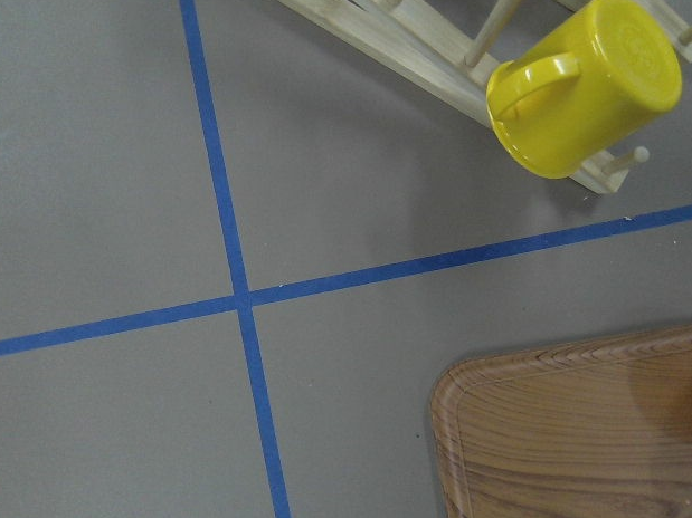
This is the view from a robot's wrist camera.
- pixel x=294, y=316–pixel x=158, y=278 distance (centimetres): 9
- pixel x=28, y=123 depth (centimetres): 35
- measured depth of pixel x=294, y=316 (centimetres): 34
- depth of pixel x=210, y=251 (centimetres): 35
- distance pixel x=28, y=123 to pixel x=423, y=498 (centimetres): 36
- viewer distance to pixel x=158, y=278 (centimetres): 34
